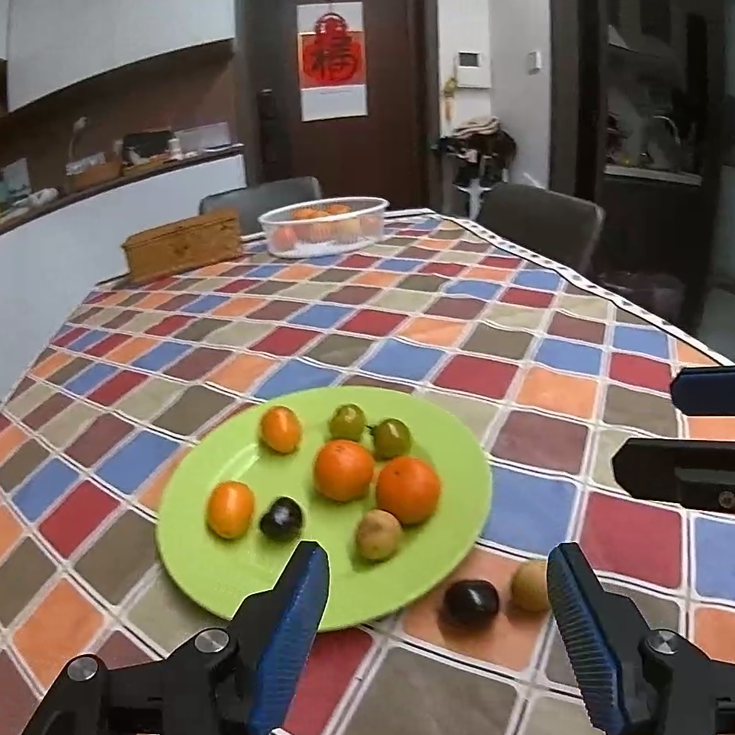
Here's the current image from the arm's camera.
> I'm trying to figure out if the big round orange seen at x=406, y=486 or the wicker box seen at x=207, y=239 is closer to the camera. Which? Tell me briefly.
The big round orange is nearer the lens.
> I'd like to know the distance between the dark round fruit seen at x=470, y=604 and the wicker box seen at x=207, y=239. Tell me briefly.
90.0 centimeters
> In this picture, how far from the camera is the green plate? Tell me briefly.
That's 23.7 centimeters.
> Can you estimate how wide the dark round fruit seen at x=470, y=604 actually is? Tell me briefly.
Something like 2.8 centimeters.
> Compute the depth of the dark round fruit seen at x=470, y=604 in camera coordinates. Tell me briefly.
I'd say 21.8 centimeters.
